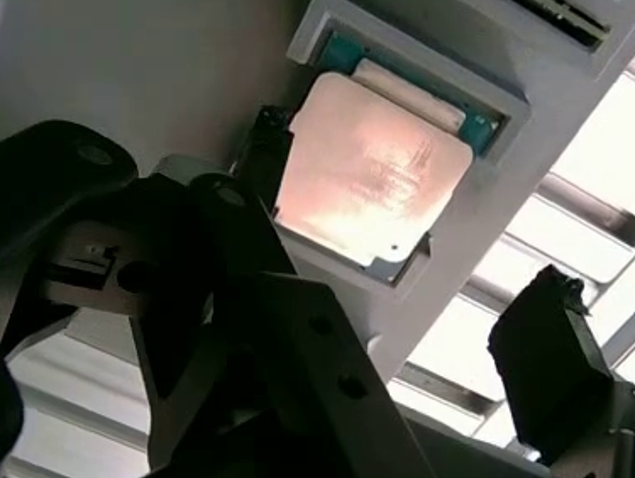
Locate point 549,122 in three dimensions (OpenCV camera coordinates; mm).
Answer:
(60, -30, 171)

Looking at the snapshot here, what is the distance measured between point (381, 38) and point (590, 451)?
0.322 feet

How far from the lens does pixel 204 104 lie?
0.179m

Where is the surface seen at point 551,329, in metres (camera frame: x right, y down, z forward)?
(0.049, 0.019, 0.137)

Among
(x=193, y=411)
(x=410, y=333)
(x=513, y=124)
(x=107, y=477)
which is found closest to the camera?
(x=193, y=411)

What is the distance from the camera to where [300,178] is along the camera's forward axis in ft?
0.557

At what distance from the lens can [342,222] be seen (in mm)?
175

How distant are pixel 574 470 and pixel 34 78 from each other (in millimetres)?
158

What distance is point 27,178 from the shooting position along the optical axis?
0.305 feet

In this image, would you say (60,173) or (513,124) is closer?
(60,173)

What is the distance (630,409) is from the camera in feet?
0.356

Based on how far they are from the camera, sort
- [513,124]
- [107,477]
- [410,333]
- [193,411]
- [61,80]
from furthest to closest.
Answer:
1. [107,477]
2. [410,333]
3. [61,80]
4. [513,124]
5. [193,411]

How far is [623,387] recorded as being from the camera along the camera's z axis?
11.7 cm

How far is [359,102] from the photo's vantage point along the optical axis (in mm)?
159

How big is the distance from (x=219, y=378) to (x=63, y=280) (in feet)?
0.091

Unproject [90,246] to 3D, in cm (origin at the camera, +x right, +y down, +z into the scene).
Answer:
(-3.3, 0.1, 10.0)

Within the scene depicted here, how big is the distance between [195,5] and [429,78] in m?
0.059

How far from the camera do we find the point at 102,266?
10.2 centimetres

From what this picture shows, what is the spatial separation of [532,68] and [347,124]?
0.157 feet

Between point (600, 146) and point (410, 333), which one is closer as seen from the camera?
point (600, 146)

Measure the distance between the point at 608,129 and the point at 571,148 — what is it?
11mm

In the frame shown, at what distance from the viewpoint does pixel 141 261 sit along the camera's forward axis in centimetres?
10.5

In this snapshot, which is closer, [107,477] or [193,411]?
[193,411]
